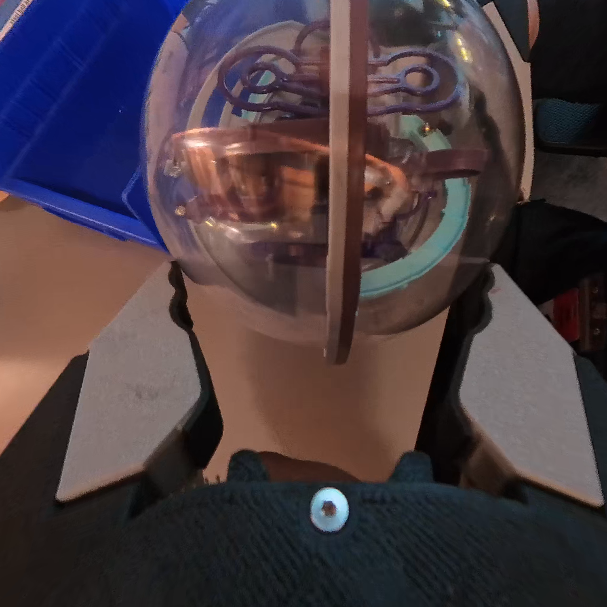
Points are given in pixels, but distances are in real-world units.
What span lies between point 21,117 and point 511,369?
0.442 m

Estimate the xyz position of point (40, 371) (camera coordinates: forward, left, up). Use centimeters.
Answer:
(32.7, 23.5, -5.9)

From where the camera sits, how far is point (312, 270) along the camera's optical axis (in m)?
0.092

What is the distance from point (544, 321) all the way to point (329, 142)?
0.077 m

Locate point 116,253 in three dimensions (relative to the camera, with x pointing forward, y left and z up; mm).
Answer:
(339, 180, 51)

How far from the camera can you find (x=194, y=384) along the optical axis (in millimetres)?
78

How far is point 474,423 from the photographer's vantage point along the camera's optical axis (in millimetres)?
65

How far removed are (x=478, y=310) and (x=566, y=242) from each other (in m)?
0.383

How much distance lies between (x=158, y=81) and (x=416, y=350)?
217mm

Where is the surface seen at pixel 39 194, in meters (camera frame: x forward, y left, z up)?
(0.311, 0.233, 0.100)

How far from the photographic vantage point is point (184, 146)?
9.4 cm

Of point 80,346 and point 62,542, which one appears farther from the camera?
point 80,346

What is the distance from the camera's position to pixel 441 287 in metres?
0.101

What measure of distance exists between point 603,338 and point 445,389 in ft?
0.454

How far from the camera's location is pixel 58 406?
77 mm

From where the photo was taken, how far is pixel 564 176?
94.6cm

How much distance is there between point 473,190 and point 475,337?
43mm

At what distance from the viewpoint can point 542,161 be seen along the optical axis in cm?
97.2

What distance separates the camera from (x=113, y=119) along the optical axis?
386 mm

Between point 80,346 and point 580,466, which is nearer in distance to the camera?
point 580,466
